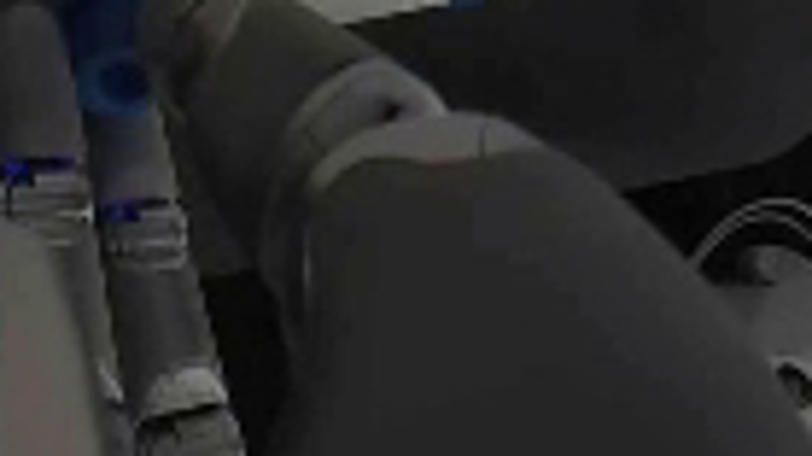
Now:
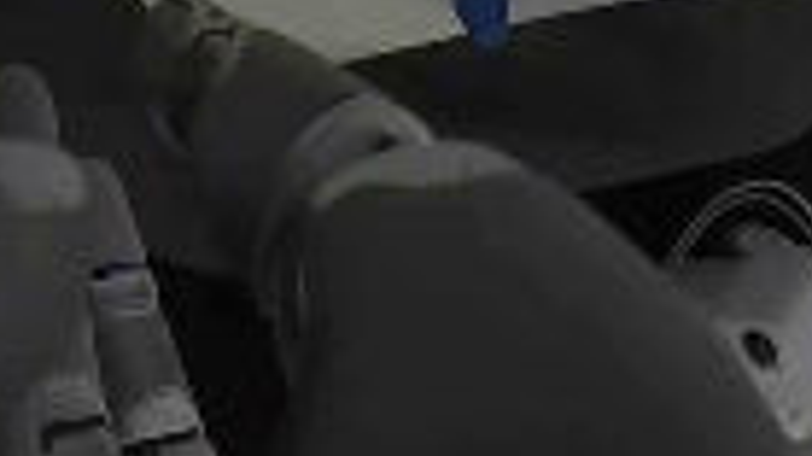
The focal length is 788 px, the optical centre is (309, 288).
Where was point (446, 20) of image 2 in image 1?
out of view
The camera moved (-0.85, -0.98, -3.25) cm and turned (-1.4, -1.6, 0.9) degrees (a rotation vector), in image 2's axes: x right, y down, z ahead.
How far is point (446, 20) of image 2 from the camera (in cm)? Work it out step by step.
Match in image 1: out of view, so can't triangulate
Estimated depth ≈ 30.0 cm
